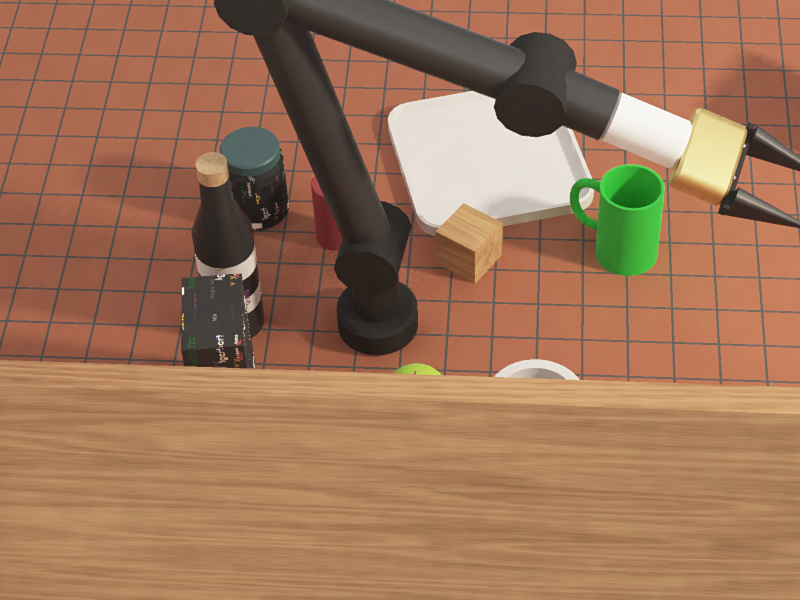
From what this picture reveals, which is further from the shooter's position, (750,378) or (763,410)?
(750,378)

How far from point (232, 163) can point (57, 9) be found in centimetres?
45.9

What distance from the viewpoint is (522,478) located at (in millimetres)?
1150

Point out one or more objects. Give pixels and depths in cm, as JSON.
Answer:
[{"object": "bottle", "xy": [225, 235], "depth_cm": 178.0}, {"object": "jar", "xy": [257, 175], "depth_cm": 193.1}]

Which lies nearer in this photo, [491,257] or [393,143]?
[491,257]

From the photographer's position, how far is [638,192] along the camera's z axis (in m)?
1.926

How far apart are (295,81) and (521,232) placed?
1.429 ft

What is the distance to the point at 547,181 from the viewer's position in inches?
79.72

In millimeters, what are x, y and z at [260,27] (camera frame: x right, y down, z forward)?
(-119, -233, 1571)

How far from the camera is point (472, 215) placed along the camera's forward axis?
193.0cm

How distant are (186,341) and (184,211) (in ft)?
1.139

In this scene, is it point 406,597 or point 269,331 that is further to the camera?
point 269,331

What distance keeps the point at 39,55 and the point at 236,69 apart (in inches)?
9.46

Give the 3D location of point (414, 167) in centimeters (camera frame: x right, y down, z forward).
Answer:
(1.6, -14.8, 204.6)

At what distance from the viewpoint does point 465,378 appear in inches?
43.57

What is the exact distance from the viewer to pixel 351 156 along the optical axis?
5.590 ft

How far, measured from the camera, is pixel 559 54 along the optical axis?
1.612 meters

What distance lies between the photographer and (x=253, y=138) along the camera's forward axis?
1.946 meters
